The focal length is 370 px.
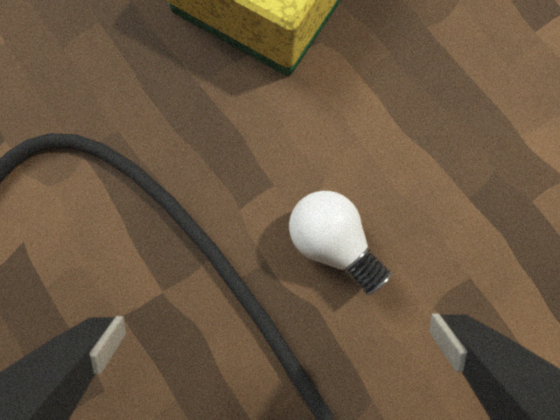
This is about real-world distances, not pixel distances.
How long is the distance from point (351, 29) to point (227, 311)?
148mm

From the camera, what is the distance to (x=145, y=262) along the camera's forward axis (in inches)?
6.33

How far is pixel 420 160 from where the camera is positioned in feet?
0.565

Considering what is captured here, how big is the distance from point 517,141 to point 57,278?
21.8cm

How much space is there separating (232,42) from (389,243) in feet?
0.395

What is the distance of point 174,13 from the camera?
0.601 feet

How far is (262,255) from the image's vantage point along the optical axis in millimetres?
162

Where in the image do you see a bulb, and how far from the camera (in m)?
(336,238), 0.137 m

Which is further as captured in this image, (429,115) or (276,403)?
(429,115)

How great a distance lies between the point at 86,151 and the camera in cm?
16.5

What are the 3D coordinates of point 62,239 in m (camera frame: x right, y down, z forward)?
(-0.097, 0.013, 0.162)

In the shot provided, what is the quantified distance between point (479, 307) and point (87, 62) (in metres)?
0.215

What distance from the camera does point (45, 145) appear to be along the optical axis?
16.5 cm

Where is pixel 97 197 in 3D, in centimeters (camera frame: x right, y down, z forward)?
(-8.3, -0.6, 16.6)

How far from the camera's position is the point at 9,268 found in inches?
6.27

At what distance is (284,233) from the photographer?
0.164 m
